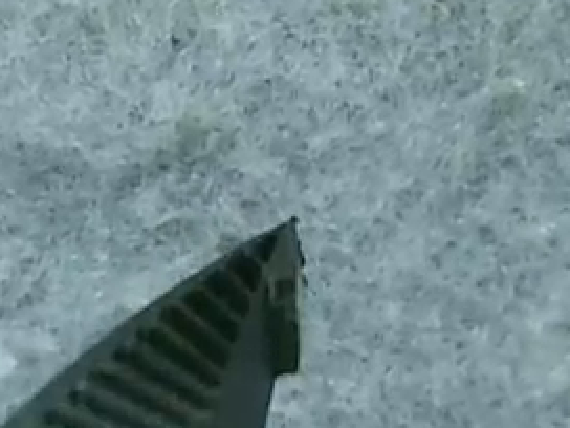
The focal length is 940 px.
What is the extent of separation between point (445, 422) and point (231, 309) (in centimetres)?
4.6

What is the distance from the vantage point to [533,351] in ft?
0.47

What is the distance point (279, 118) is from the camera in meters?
0.15

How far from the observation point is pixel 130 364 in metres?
0.11

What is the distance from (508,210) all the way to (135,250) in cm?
6.0

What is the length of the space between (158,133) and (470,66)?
0.169 feet

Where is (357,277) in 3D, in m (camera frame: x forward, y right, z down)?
(0.149, 0.011, 0.010)

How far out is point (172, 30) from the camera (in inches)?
5.97

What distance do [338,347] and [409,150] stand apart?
3.3 cm

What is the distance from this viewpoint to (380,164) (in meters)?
0.14

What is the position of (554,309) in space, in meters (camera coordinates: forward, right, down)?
(0.141, 0.040, 0.014)

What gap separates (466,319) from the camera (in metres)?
0.14

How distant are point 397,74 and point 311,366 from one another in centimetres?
4.8

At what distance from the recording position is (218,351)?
0.366ft

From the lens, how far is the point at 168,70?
153 mm

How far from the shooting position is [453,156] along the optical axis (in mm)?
142

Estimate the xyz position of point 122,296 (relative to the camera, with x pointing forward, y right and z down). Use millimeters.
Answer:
(159, -27, 13)

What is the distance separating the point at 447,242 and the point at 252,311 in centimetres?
3.9
